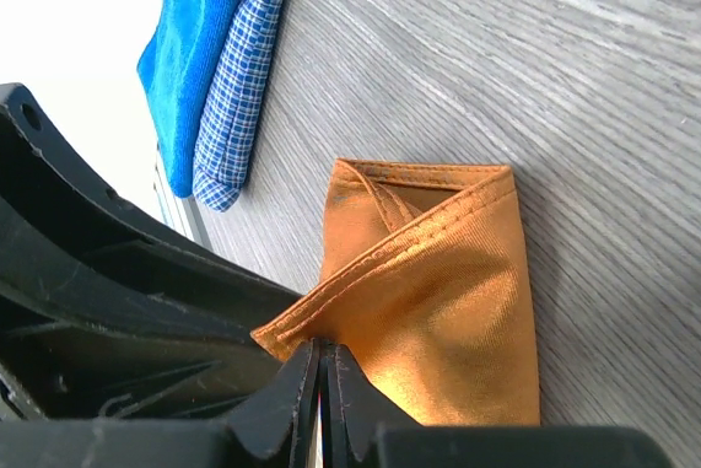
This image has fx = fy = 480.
### Tell me: does a rightward step of the gripper take it away from the checkered cloth at (227, 125)?
[1] No
[2] Yes
2

### In this photo, is the gripper on the left or the right side of the blue towel at (176, 68)?
[1] left
[2] right
2

